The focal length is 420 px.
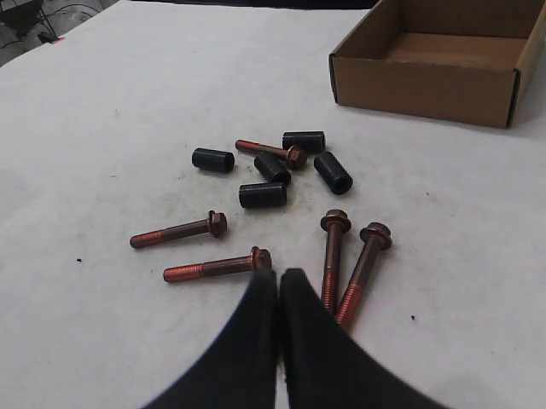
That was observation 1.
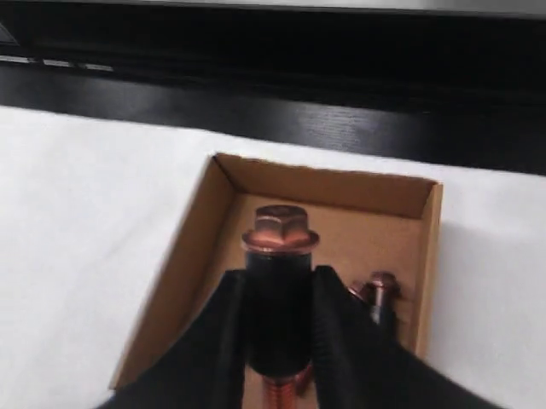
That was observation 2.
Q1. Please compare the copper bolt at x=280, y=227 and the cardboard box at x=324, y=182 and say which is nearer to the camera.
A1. the copper bolt

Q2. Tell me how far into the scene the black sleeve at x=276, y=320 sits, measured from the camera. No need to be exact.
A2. 10cm

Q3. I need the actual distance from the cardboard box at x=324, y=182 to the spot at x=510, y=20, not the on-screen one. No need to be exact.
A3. 18cm

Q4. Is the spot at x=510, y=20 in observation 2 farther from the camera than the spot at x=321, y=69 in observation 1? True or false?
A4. false

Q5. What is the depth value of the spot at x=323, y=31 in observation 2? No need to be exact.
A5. 37cm

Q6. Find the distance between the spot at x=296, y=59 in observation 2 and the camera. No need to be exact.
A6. 40cm

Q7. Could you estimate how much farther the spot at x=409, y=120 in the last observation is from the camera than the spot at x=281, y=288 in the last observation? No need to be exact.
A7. 25cm

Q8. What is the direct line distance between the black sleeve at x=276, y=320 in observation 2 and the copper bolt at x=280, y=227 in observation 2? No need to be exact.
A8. 2cm

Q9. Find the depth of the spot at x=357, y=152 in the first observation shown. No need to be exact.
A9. 33cm

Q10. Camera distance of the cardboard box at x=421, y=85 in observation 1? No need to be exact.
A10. 34cm

